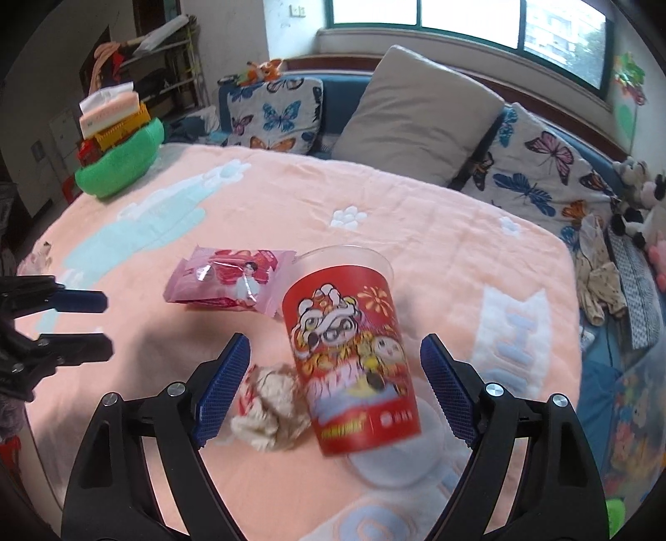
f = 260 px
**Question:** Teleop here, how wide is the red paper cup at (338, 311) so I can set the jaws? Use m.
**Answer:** 0.061 meters

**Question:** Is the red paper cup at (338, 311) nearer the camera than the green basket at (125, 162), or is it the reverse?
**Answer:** The red paper cup

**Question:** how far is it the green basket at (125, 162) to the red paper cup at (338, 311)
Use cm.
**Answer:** 55.1 centimeters

